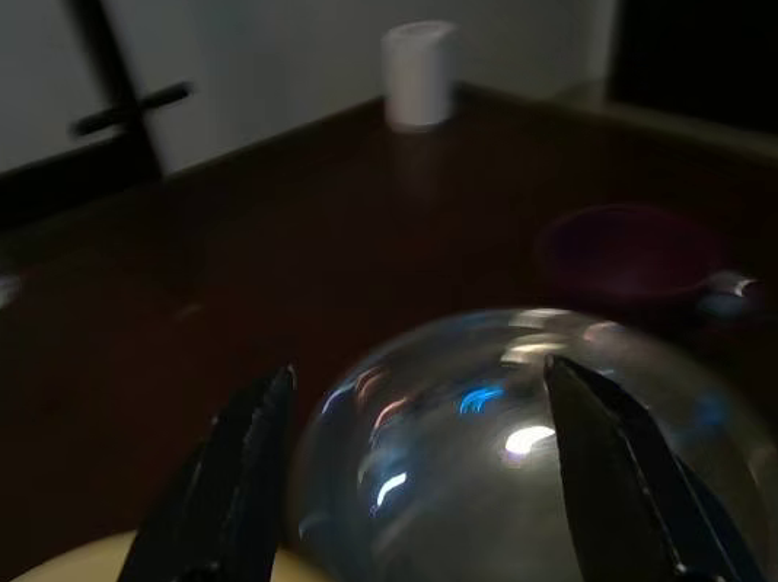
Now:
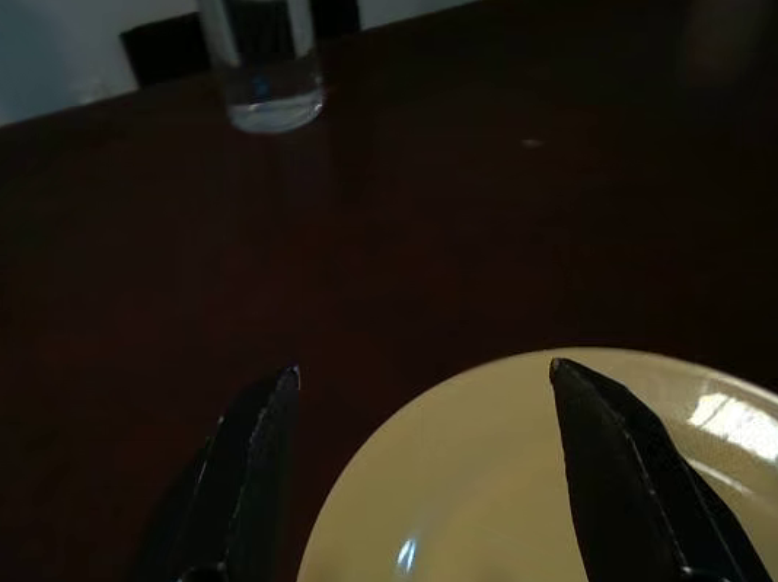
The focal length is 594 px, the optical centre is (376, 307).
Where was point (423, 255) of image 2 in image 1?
[33, 436]
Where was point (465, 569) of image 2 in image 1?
out of view
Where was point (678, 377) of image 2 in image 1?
hidden
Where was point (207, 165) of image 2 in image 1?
out of view
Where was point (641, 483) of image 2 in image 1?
on the gripper
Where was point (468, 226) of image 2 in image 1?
[83, 401]
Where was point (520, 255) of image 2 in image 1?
[113, 424]
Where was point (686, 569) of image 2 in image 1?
on the gripper
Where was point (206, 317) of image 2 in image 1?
out of view
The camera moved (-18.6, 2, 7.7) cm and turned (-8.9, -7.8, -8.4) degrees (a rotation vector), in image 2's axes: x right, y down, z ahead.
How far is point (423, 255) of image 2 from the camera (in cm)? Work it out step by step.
Same point in image 1: (33, 436)
Lens distortion: small
With the camera's turn undone = (33, 436) rotated by (8.9, 7.8, 8.4) degrees = (130, 295)
Parallax in x = 130 − 423 = -293 px
Pixels from centre = 130 − 376 = -246 px
Depth = (focal length × move right − pixels from centre × move ahead) ÷ parallax = (594 × (-18.6) − (-246) × 7.7) ÷ (-293) = (-11048.4 − (-1894.2)) ÷ (-293) = -9154.2 ÷ (-293) = 31.2 cm
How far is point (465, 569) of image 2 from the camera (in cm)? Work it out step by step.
Same point in image 1: out of view, so can't triangulate
Depth by eye ≈ 19.1 cm
